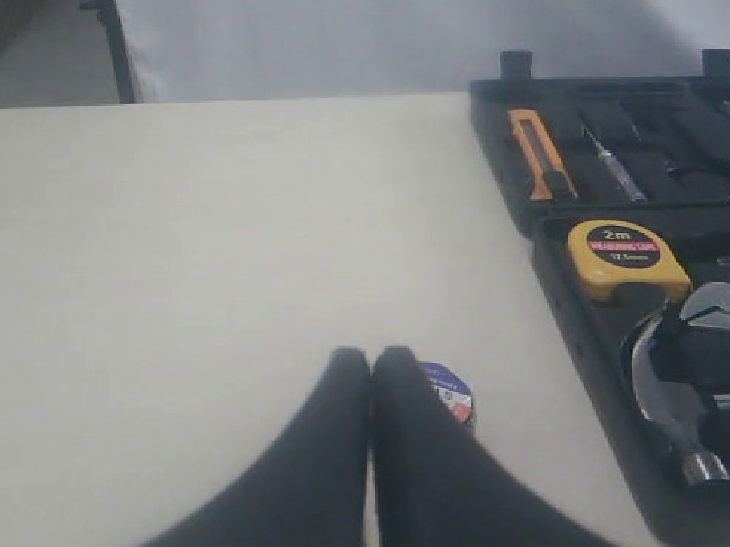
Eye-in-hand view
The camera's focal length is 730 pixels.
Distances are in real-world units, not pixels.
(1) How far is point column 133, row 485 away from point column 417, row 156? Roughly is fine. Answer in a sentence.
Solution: It's about 33 centimeters.
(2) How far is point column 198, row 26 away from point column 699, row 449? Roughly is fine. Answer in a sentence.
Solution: It's about 55 centimeters.
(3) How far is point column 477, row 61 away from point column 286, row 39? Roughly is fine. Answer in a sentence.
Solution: It's about 18 centimeters.
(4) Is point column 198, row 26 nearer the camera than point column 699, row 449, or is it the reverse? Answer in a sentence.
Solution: Pretty sure it's point column 699, row 449.
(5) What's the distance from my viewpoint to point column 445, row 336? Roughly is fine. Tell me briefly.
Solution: Estimated at 41 centimeters.
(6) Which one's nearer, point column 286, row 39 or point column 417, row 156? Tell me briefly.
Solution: Point column 417, row 156, by the look of it.
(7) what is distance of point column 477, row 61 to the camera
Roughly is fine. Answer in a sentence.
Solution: That's 69 centimeters.
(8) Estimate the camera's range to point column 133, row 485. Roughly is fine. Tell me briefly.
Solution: About 34 centimeters from the camera.
